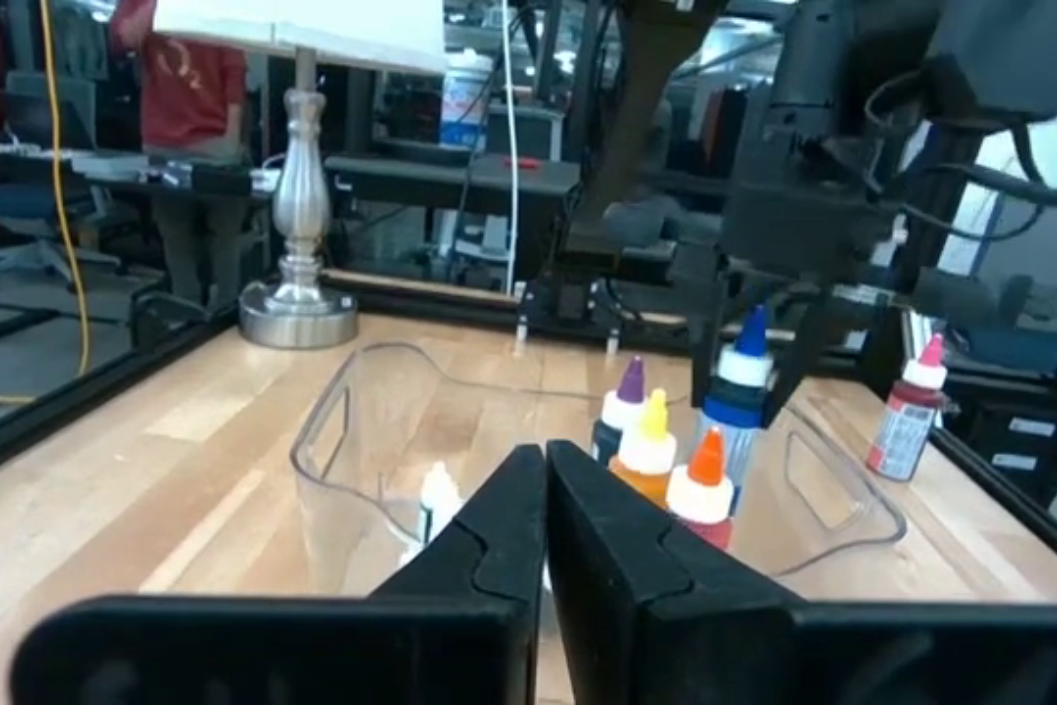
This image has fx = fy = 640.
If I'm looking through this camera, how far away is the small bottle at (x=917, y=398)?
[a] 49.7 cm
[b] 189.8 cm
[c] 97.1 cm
a
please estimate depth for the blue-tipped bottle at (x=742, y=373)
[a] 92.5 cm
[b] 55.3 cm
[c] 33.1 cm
c
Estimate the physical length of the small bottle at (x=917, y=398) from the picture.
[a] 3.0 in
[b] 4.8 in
b
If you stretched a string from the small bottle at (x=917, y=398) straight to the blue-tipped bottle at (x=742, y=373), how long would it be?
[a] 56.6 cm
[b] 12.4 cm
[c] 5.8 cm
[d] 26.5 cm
d
